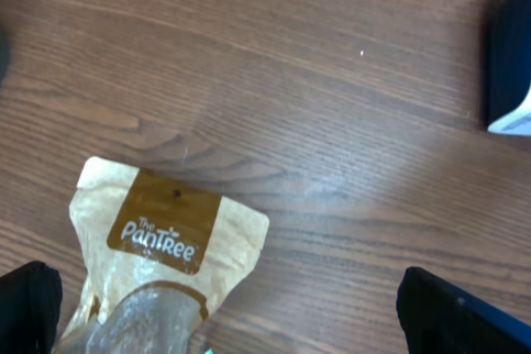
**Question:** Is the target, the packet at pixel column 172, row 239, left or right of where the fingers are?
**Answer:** Left

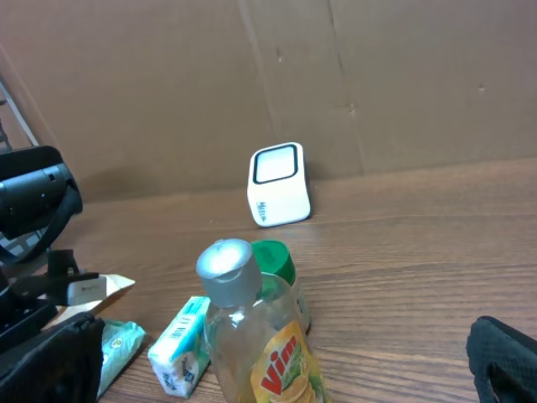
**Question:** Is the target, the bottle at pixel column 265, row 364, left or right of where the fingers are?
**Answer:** Left

